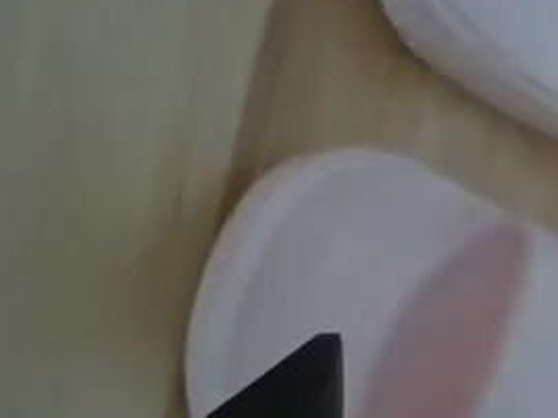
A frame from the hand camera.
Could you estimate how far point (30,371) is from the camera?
Estimated at 15.2 centimetres.
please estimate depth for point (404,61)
Roughly 17.5 centimetres.
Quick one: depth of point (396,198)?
About 15.6 centimetres.
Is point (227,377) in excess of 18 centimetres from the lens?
no
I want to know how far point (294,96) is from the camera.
Depth: 16.5 centimetres.
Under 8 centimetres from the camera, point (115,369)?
no
